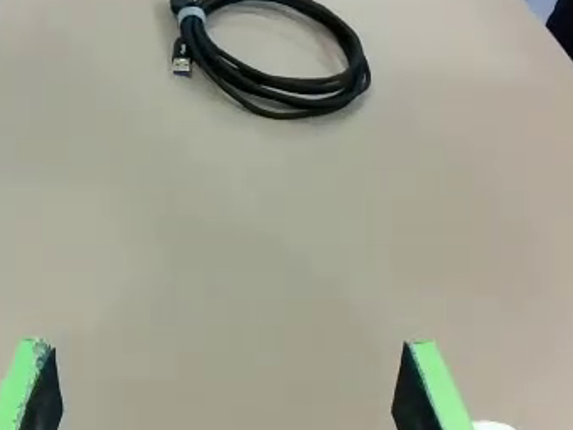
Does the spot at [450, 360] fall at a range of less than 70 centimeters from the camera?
Yes

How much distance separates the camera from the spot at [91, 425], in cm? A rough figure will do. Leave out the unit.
26

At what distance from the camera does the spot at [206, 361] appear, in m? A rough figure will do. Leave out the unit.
0.30

